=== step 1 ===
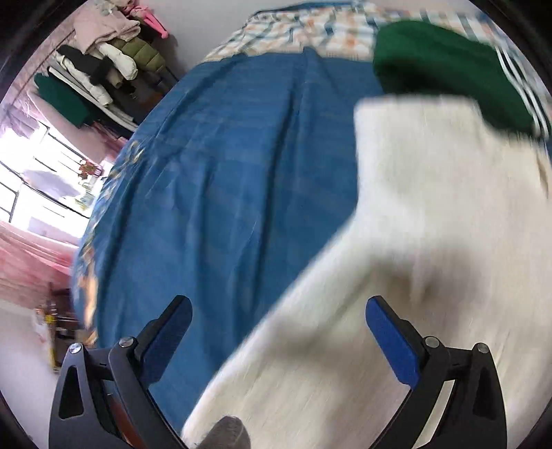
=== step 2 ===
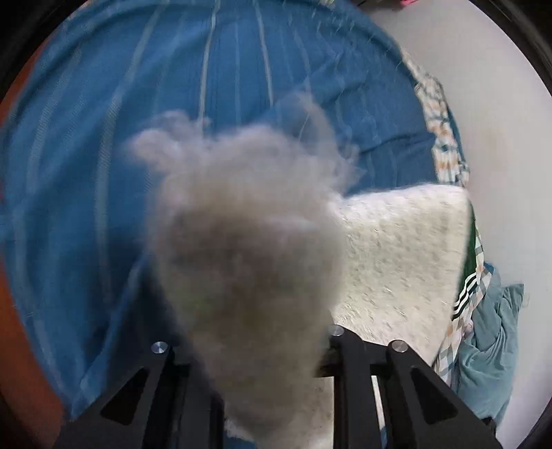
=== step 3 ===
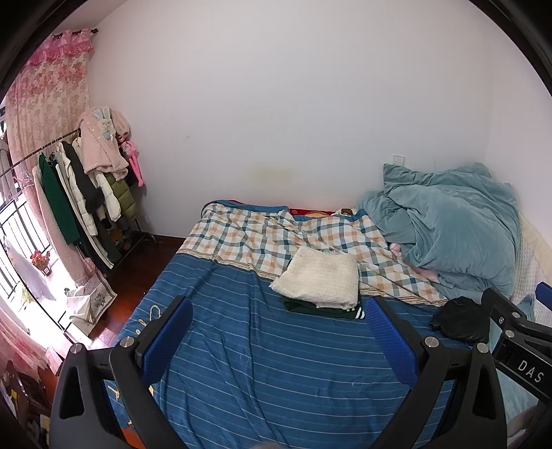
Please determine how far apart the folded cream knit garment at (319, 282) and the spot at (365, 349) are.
Roughly 32.4 cm
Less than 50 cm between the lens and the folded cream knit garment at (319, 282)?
No
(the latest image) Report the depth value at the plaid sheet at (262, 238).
Roughly 115.9 cm
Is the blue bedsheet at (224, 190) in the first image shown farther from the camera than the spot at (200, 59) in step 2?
Yes
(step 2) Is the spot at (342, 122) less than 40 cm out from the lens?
Yes
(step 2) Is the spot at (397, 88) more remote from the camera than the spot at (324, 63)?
Yes
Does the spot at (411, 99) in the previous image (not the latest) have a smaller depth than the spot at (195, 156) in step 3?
Yes
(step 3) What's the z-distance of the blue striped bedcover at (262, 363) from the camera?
Roughly 62.9 cm
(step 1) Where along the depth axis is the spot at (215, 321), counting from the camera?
Roughly 22.2 cm
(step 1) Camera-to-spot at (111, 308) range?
Roughly 28.6 cm
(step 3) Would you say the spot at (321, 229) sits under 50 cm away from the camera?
No
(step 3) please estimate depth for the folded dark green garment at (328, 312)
Roughly 77.7 cm
